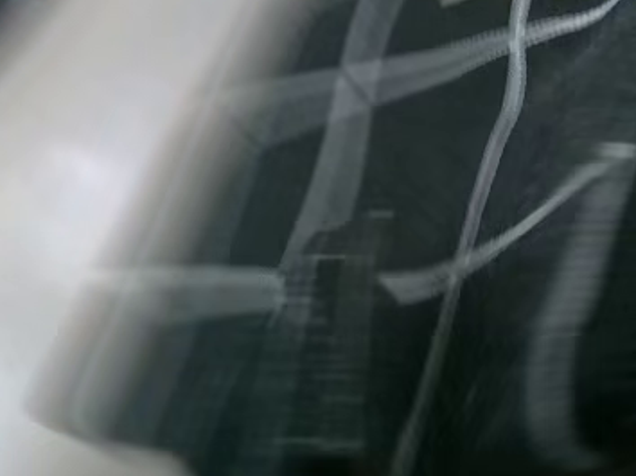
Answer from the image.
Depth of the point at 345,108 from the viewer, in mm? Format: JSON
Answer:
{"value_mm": 146}
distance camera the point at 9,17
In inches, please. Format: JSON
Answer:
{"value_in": 13.5}
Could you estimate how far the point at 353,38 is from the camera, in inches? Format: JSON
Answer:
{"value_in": 6.2}
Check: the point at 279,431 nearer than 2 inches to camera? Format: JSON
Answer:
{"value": false}
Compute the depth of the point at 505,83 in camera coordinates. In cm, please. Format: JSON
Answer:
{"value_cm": 11.6}
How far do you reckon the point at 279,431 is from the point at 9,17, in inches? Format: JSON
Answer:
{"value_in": 13.3}
